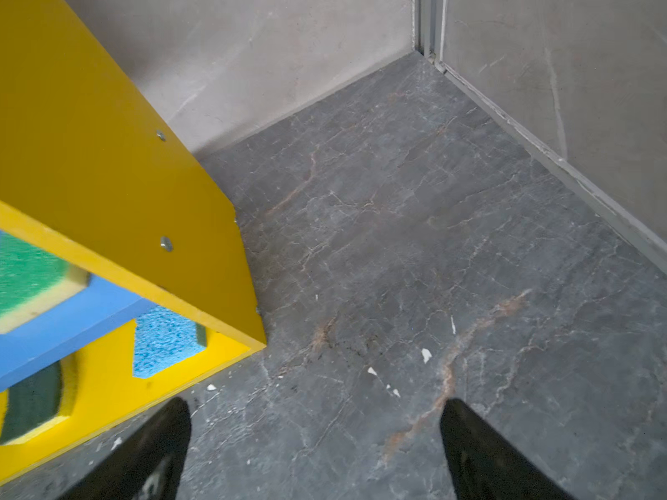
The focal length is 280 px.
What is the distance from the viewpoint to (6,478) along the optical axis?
27.3 cm

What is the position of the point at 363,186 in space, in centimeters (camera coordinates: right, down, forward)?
(3.4, -7.2, 34.5)

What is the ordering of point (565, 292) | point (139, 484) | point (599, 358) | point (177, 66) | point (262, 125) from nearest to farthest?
point (139, 484) < point (599, 358) < point (565, 292) < point (177, 66) < point (262, 125)

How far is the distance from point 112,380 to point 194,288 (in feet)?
0.677

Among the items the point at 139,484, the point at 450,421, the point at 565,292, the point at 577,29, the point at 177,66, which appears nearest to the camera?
the point at 139,484

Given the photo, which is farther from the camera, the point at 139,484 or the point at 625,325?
the point at 625,325

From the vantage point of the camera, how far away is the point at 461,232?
0.940 feet

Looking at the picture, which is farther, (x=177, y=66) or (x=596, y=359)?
(x=177, y=66)

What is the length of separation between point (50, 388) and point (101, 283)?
220 millimetres

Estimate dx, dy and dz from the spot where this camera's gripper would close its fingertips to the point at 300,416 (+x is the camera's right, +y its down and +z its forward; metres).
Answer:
(-0.022, 0.086, 0.150)

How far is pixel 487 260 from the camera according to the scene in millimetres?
268

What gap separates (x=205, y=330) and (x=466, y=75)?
0.496 meters

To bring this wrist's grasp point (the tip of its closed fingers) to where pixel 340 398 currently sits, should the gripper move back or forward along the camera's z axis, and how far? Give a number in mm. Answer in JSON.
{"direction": "forward", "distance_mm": 149}

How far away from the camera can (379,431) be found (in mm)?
225

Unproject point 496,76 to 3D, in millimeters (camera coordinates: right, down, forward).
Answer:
(216, -218, 390)

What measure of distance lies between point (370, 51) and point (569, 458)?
51.7cm

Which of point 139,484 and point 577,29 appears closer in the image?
point 139,484

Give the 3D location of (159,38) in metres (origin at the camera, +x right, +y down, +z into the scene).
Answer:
(-0.228, -0.260, 0.353)

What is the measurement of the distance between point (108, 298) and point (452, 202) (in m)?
0.308

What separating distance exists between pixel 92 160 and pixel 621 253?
38.4 centimetres

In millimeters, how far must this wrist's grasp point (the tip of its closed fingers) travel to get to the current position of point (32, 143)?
161

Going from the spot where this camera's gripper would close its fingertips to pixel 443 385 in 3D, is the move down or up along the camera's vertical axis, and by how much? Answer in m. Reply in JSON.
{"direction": "down", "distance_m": 0.051}

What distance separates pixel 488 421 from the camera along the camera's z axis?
0.699ft

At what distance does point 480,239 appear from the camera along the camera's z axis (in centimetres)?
27.8

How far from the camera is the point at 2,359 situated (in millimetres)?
166

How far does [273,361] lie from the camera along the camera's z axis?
0.273m

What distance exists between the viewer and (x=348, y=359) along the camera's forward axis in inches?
10.10
